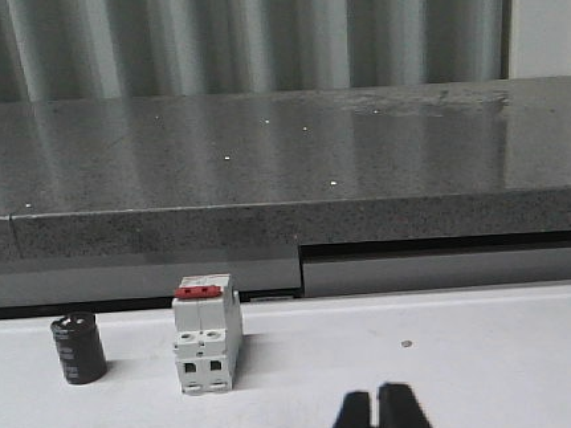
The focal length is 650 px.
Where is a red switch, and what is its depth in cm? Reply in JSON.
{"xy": [199, 293], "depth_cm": 45.2}
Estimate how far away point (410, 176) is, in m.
0.600
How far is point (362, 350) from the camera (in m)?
0.510
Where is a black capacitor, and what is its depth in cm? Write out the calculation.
Pixel: (78, 349)
Edge pixels: (70, 313), (88, 384)
Apparent size = √((88 − 70)² + (384 − 313)²) = 73 px
Actual size ≈ 5.3 cm
Distance from the camera = focal length × actual size / apparent size = 650 × 5.3 / 73 = 47.2 cm
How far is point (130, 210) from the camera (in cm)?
54.2
